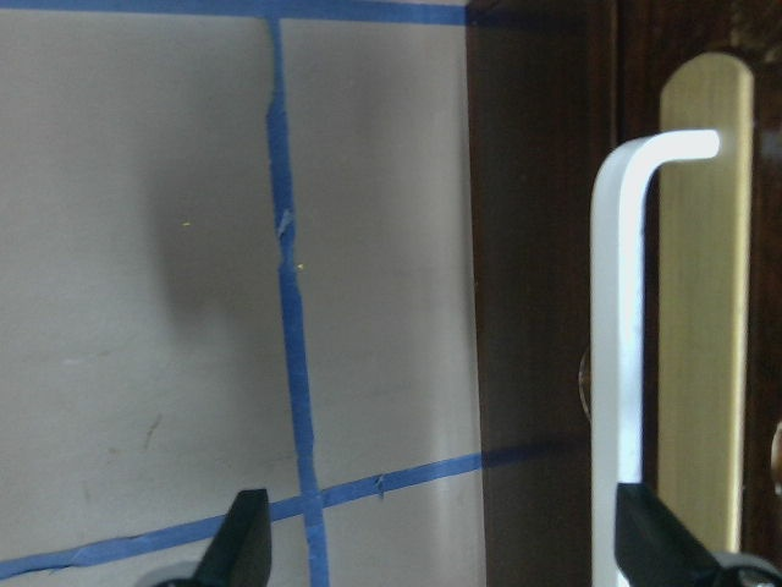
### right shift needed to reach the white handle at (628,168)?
Yep

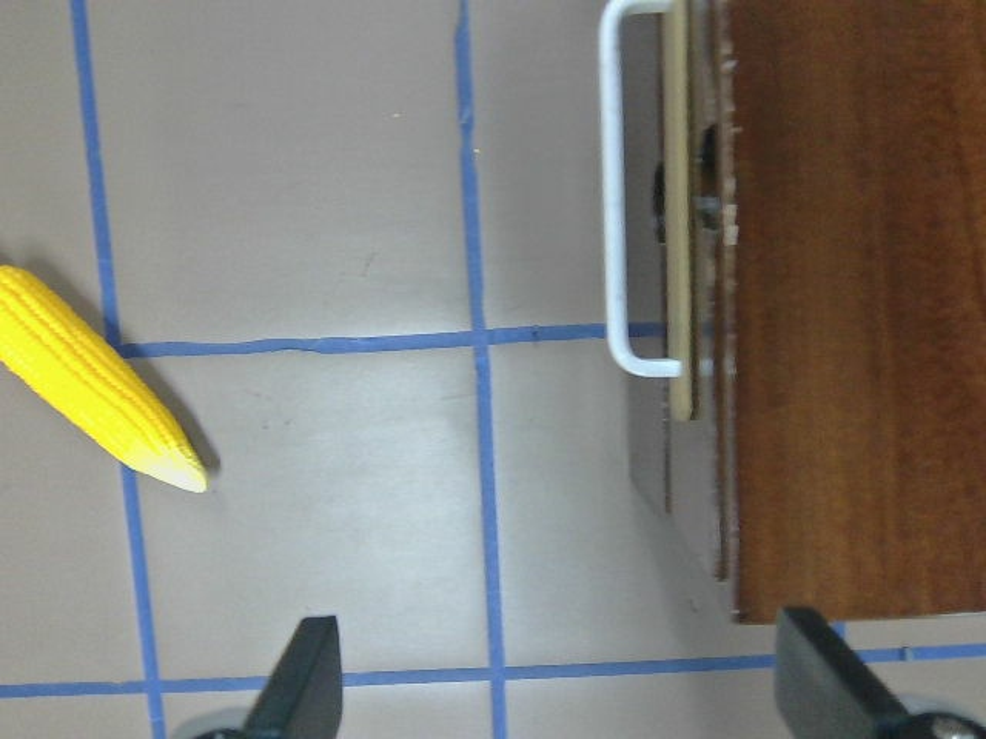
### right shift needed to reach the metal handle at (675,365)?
Yep

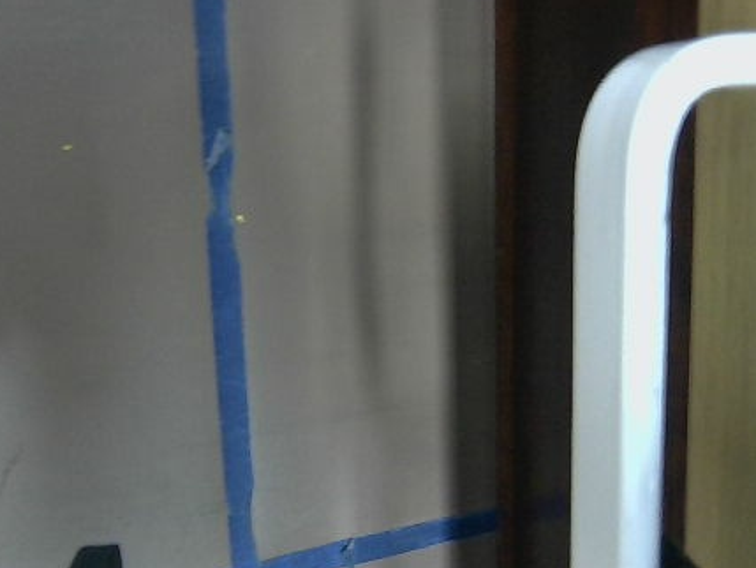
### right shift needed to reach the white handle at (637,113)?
Yep

